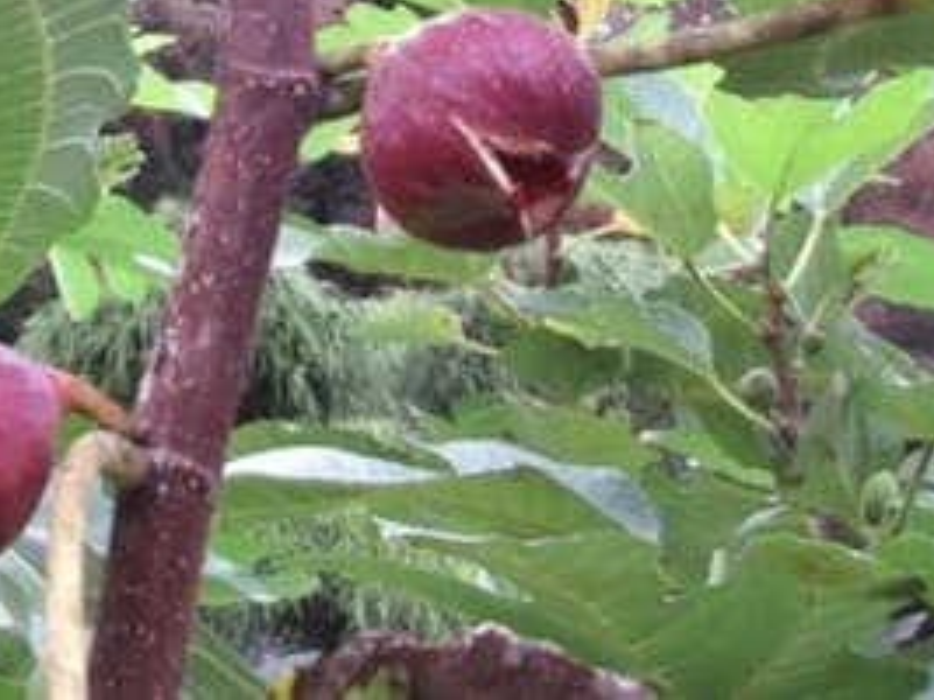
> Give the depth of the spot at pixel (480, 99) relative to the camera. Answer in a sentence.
In camera coordinates, the spot at pixel (480, 99) has a depth of 63.7 cm.
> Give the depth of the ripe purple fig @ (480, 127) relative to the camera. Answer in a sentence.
In camera coordinates, the ripe purple fig @ (480, 127) has a depth of 63.6 cm.
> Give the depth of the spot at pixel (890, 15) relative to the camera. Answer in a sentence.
In camera coordinates, the spot at pixel (890, 15) has a depth of 72.2 cm.
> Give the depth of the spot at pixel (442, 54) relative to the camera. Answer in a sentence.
In camera coordinates, the spot at pixel (442, 54) has a depth of 64.3 cm.
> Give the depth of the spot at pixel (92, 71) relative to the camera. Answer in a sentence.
In camera coordinates, the spot at pixel (92, 71) has a depth of 83.9 cm.
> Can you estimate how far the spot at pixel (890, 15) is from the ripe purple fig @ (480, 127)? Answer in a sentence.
The actual distance between the ripe purple fig @ (480, 127) and the spot at pixel (890, 15) is close to 12.7 cm.
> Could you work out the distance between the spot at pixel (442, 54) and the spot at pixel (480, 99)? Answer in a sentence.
Measured in 3D, the distance from the spot at pixel (442, 54) to the spot at pixel (480, 99) is 1.2 cm.
